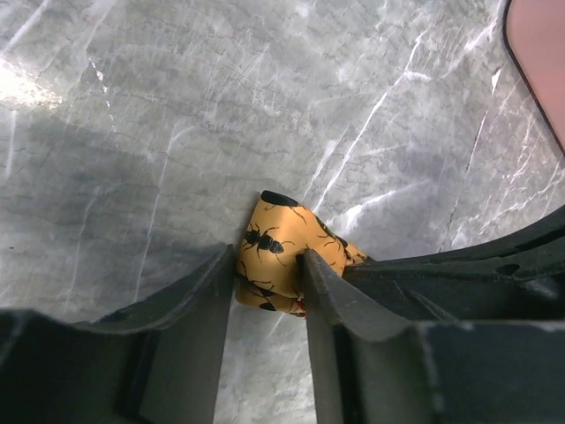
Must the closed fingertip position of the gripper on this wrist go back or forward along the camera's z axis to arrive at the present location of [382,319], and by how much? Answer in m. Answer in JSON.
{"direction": "back", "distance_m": 0.074}

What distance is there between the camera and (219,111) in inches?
5.60

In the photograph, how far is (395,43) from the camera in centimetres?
19.9

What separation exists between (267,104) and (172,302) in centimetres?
10.2

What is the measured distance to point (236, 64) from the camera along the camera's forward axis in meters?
0.143

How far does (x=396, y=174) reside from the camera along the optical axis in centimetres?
22.0

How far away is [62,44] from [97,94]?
0.017 meters

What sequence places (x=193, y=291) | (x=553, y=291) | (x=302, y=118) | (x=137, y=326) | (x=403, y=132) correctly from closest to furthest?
1. (x=137, y=326)
2. (x=193, y=291)
3. (x=553, y=291)
4. (x=302, y=118)
5. (x=403, y=132)

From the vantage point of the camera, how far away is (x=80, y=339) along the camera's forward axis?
4.2cm

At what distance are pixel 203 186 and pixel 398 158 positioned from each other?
133mm

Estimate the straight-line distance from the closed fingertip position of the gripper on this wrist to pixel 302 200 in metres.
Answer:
0.041

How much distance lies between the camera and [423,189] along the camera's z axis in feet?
0.794

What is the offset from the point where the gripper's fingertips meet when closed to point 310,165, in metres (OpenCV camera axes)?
(0.021, -0.042, 0.027)

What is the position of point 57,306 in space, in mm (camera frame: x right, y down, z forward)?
(-78, 32, 119)

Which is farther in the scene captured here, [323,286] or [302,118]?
[302,118]

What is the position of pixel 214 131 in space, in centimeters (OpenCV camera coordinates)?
(-2.8, -3.4, 14.2)

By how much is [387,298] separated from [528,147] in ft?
0.914

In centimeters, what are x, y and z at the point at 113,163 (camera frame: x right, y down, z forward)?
(-6.0, -1.8, 12.2)

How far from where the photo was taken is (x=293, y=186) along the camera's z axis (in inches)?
6.78

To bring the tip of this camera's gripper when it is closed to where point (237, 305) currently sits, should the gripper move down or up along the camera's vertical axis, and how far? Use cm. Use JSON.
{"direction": "down", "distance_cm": 2.6}

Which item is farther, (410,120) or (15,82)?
(410,120)

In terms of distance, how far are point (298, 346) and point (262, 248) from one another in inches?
3.28

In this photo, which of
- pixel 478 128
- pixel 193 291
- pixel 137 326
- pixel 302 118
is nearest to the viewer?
pixel 137 326

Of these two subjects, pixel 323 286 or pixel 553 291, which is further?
pixel 553 291

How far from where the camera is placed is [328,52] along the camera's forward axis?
171 millimetres

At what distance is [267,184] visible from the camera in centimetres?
16.3

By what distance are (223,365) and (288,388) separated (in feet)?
0.164
